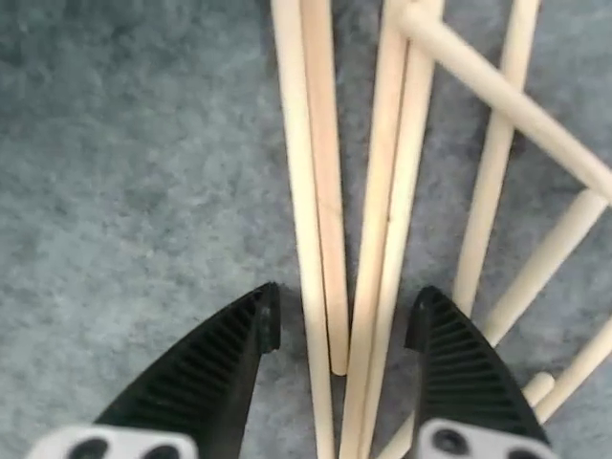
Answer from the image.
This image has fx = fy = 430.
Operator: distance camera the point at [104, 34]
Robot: The depth is 9.3cm.
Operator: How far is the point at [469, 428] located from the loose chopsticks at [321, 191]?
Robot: Close to 5.9cm.
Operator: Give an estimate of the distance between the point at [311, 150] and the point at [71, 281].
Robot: It's about 7.3cm.
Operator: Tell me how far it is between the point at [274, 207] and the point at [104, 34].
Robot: It comes to 5.3cm.
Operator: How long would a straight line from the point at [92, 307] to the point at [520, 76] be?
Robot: It comes to 12.3cm.
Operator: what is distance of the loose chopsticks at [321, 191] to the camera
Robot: I'd say 10.5cm.
